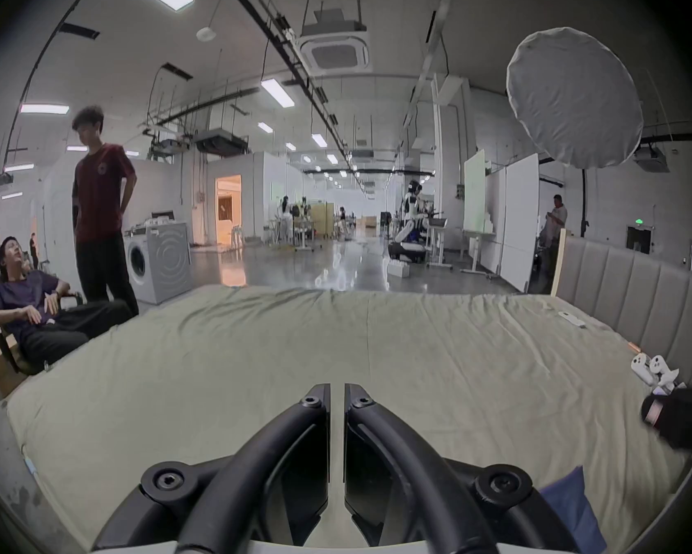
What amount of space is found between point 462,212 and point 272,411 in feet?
20.193

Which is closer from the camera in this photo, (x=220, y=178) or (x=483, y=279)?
(x=483, y=279)

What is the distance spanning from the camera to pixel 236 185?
21.776ft

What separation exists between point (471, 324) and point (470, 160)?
4433 mm

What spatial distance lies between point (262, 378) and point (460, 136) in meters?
6.862

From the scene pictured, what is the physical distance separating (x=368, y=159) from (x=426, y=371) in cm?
809.6

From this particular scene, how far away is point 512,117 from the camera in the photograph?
16.730ft

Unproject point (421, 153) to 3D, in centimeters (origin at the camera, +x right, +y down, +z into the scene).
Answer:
(249.0, -405.8, 680.4)

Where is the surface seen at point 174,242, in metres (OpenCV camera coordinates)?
(-1.851, -0.395, 2.079)

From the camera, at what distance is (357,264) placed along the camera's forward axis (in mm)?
4215

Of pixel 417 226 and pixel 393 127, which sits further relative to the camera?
pixel 393 127

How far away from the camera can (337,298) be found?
97.5 centimetres

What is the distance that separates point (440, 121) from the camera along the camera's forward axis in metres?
4.995

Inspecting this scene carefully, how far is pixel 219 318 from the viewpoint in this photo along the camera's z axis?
739 mm

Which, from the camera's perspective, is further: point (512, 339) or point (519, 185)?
point (519, 185)

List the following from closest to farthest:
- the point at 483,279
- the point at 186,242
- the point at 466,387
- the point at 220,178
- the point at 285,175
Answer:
the point at 466,387 < the point at 186,242 < the point at 483,279 < the point at 220,178 < the point at 285,175

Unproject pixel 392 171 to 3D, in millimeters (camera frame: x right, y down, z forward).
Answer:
(1533, -3442, 7036)

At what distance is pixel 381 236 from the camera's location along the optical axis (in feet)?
23.142

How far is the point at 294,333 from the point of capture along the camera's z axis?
0.669 metres

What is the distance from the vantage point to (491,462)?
0.238 m

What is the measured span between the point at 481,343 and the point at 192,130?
330.61 inches

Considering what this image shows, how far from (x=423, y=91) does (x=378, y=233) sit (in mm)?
4562

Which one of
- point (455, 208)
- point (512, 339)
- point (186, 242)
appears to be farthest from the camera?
point (455, 208)
